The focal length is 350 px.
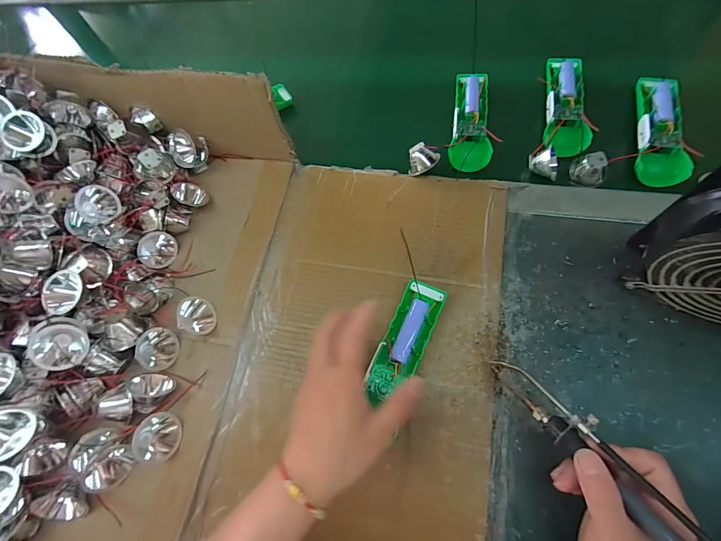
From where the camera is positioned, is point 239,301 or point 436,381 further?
point 239,301

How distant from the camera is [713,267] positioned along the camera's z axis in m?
0.260

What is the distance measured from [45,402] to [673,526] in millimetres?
501

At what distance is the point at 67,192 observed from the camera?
362mm

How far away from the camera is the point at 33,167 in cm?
37.6

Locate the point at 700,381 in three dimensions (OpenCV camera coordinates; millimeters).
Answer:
(301, 98, 308)

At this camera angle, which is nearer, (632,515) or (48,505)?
(632,515)

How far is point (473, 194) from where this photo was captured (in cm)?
40.0

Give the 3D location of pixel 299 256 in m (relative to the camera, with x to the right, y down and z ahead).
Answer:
(-0.071, -0.016, 0.408)

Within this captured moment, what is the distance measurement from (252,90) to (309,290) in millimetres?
221

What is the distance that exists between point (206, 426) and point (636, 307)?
437mm

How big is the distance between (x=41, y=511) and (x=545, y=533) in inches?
17.06

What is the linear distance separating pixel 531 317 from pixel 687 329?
133 millimetres

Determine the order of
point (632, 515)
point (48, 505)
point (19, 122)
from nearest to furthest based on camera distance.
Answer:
point (632, 515) → point (48, 505) → point (19, 122)

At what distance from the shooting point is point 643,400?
314 millimetres

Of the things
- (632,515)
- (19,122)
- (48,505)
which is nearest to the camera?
(632,515)

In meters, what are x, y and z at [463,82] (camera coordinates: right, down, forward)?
(0.132, -0.243, 0.447)

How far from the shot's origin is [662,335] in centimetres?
32.6

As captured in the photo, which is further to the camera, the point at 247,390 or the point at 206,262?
the point at 206,262

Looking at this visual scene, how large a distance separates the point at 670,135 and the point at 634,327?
205 millimetres

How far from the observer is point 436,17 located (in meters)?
0.646

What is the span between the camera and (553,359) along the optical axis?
1.108ft

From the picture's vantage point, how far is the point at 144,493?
31.8cm
